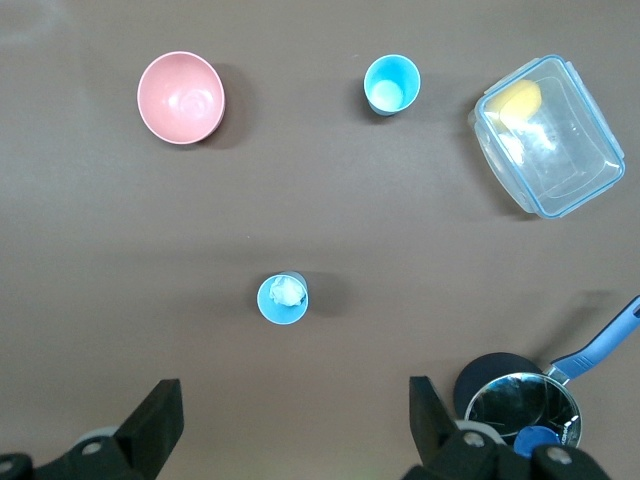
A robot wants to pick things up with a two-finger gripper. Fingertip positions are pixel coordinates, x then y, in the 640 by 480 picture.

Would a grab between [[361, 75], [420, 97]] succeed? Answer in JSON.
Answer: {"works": true}

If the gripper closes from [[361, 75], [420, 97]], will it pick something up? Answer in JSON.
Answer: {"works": true}

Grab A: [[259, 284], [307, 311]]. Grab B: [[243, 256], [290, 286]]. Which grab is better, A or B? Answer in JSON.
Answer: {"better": "A", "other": "finger_hits_object"}

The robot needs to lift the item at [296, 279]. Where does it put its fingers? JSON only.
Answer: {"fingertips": [[262, 279], [309, 308]]}

